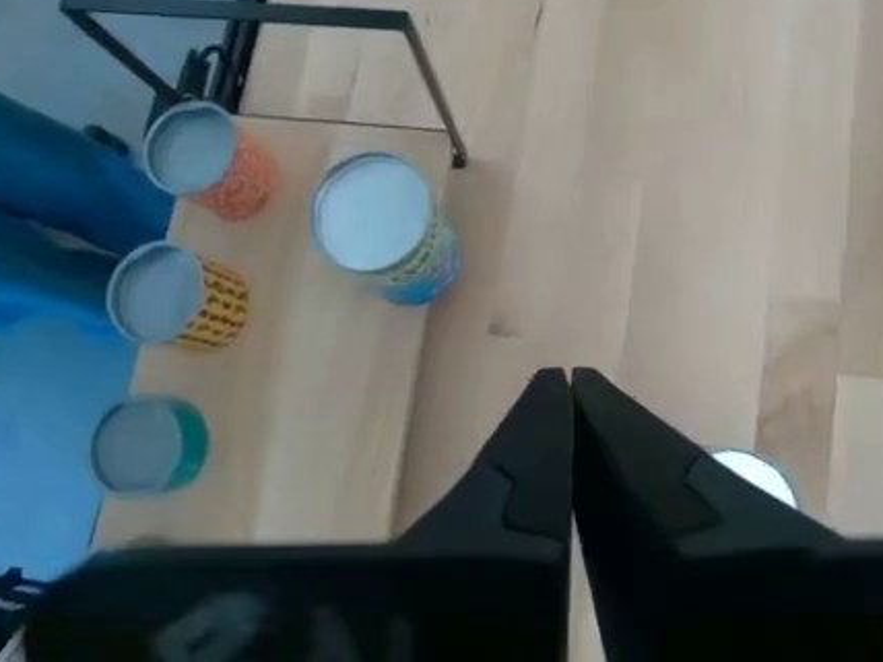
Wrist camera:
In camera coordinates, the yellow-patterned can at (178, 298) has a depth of 40.6 centimeters.
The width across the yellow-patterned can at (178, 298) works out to 5.9 centimeters.
